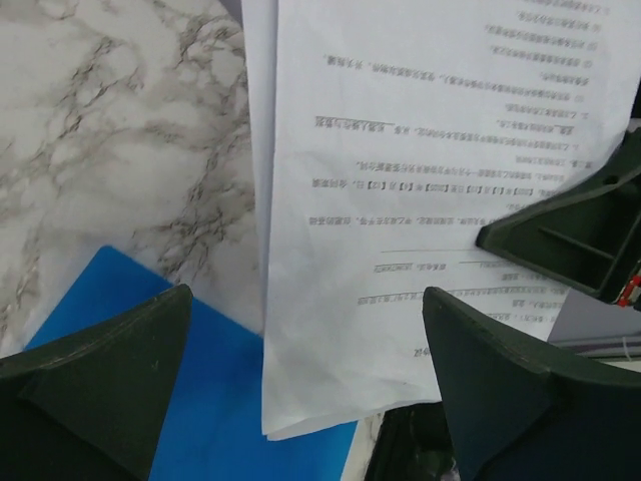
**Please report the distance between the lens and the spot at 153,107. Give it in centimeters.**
It's about 40.1cm away.

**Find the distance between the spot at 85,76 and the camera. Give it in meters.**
Looks like 0.362m.

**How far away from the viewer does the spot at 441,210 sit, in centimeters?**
21.0cm, roughly.

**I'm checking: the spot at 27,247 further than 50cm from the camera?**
no

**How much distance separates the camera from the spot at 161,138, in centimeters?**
Estimated at 39.8cm.

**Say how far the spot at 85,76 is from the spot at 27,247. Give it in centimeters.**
Just about 17.0cm.

